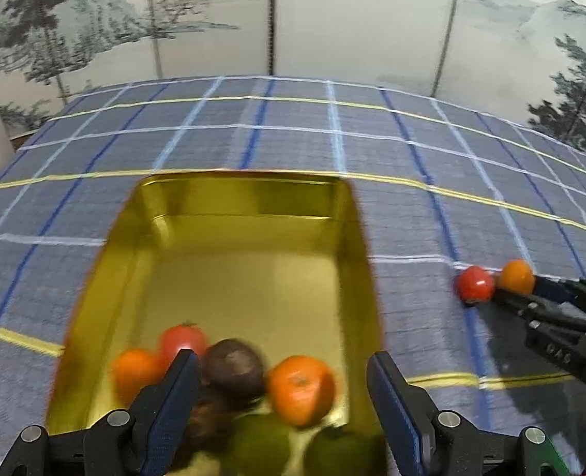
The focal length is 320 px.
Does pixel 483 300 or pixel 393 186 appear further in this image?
pixel 393 186

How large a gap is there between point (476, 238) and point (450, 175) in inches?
4.31

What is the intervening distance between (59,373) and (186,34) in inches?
42.11

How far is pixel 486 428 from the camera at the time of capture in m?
0.157

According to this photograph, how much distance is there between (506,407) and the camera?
0.166 m

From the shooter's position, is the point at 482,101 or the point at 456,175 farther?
the point at 482,101

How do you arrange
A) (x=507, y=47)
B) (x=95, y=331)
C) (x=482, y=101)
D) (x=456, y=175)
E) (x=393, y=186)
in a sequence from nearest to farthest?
(x=95, y=331) < (x=393, y=186) < (x=456, y=175) < (x=507, y=47) < (x=482, y=101)

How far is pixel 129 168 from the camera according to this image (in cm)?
33.3

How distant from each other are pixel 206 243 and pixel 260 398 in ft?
0.448

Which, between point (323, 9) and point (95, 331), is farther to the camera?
point (323, 9)

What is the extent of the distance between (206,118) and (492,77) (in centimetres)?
84.8

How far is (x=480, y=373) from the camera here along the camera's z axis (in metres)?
0.186

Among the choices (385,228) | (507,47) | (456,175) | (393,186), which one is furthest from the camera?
(507,47)

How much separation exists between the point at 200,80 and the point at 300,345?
0.543 metres

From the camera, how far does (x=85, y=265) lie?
0.234 m

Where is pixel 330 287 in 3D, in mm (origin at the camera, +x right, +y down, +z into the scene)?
(28, 37, 233)

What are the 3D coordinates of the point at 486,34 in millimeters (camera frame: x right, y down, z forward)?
(553, -600, 648)

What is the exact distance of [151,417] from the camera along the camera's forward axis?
68 millimetres

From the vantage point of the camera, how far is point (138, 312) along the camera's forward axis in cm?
20.7

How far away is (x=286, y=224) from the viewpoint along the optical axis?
0.902 ft

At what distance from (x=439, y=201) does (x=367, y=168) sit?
0.289ft

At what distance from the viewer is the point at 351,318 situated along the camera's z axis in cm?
21.6

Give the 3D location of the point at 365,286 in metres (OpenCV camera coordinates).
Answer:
(0.046, 0.030, 0.194)
